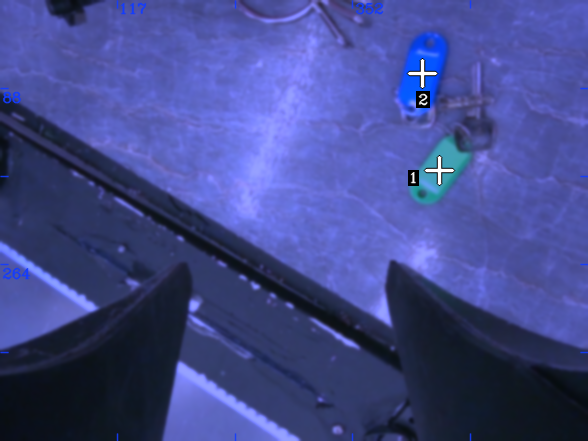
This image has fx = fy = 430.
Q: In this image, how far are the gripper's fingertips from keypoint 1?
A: roughly 16.0 centimetres
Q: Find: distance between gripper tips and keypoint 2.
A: roughly 17.0 centimetres
